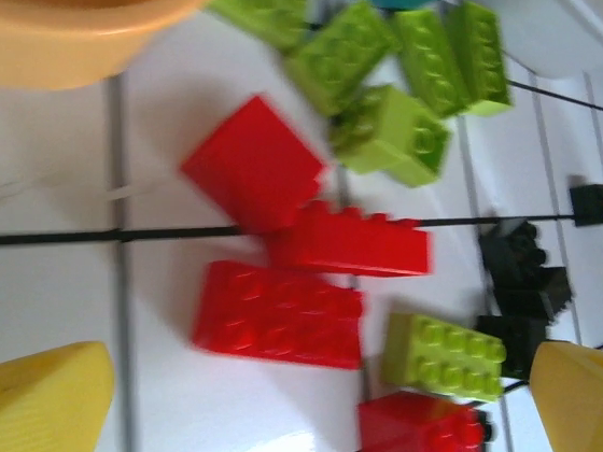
As the picture shows it, must the lime brick at (446, 355) be moved right or left so that it lines up with the unmoving gripper?
Answer:
left
Toward the orange-yellow tray at (69, 12): must the red bricks shift left or right in the frame?
Answer:
left
Taking the orange-yellow tray at (69, 12) as the reference, is the red bricks farther or closer from the camera's point of view?
Answer:
farther
The lime brick at (446, 355) stays put; to reach it, must the orange-yellow tray at (69, 12) move farther from the camera or closer to it?
Answer:
farther
As seen in the frame, should the lime brick at (446, 355) be carried up or down to reach the orange-yellow tray at (69, 12)?
Answer:
up
If the red bricks were slid to the orange-yellow tray at (69, 12), which way would it move in the image, down or up?
Answer:
up
